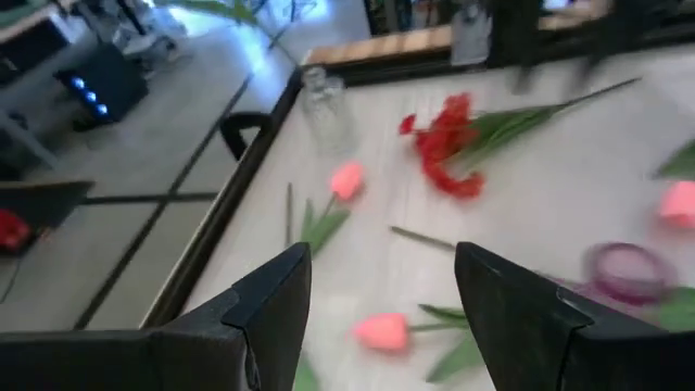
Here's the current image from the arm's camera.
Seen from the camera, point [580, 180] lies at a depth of 36.5 cm.
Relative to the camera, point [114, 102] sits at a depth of 300.3 cm.
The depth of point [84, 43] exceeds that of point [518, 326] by 288.0 cm.
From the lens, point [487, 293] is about 8.5 cm away.
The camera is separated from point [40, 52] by 273.7 cm.
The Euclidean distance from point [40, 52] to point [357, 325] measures 367.7 cm.
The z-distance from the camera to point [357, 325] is 29.6 cm.
